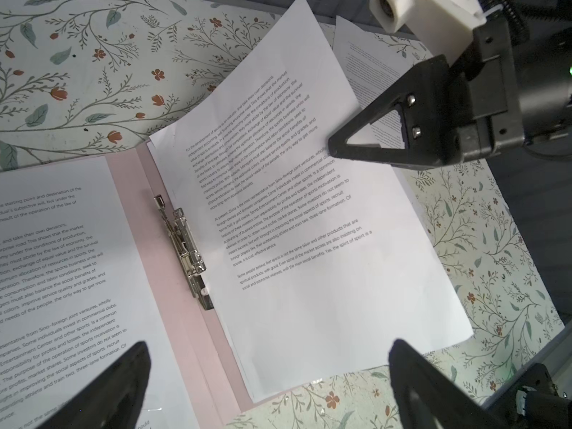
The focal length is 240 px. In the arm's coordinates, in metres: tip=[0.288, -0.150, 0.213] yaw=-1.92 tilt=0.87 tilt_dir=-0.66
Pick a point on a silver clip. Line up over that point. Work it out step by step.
Silver clip: at (183, 246)
Spot straight below the gripper: (205, 327)
Gap right in the image ≈ -0.032 m
Gap up in the image ≈ 0.080 m
Image right, in the arm's axes = (cos(yaw), sin(yaw)) = (cos(-1.92), sin(-1.92)) = (-0.342, -0.940)
Image up, in the arm's axes = (-sin(yaw), cos(yaw)) = (0.940, -0.342)
Move = gap right × image right + gap up × image up = -0.032 × (-0.342, -0.940) + 0.080 × (0.940, -0.342) = (0.086, 0.003) m
Target = tip + move = (0.288, -0.150) + (0.086, 0.003) = (0.374, -0.147) m
Distance to move = √(0.086² + 0.003²) = 0.086 m
Lined up to begin with (within 0.02 m)? 0.086 ≥ 0.02, so no
